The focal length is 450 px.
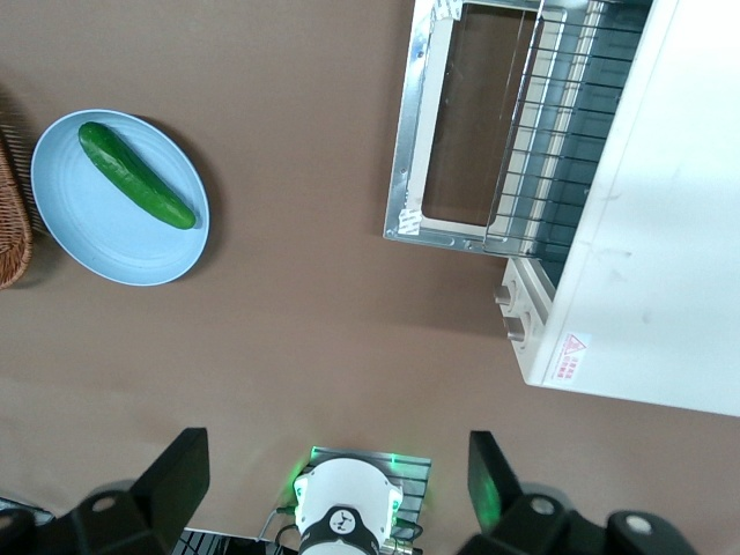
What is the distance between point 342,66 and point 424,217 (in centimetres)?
19.3

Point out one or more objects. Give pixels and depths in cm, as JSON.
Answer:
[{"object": "door", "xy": [458, 128], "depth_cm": 51.7}]

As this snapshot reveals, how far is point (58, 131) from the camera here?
526 millimetres

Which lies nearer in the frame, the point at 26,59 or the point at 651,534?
the point at 651,534

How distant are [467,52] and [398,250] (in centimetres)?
24.3

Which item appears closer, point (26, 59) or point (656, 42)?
point (656, 42)

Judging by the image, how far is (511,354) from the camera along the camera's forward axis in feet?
2.092

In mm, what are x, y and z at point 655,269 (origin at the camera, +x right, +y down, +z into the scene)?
(221, -6, 349)

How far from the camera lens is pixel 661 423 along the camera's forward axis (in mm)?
667

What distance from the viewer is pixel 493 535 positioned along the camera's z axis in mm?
81

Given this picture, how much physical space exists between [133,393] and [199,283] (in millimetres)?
252

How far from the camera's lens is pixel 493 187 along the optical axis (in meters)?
0.543

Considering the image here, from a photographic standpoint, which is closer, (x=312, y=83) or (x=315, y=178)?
(x=312, y=83)

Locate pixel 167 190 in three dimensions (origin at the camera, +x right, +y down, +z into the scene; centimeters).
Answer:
(-25.6, -10.8, 54.6)

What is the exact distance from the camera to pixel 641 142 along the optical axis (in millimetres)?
310

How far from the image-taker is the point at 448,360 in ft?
2.130

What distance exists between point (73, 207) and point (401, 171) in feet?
1.417

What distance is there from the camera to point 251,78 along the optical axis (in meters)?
0.503
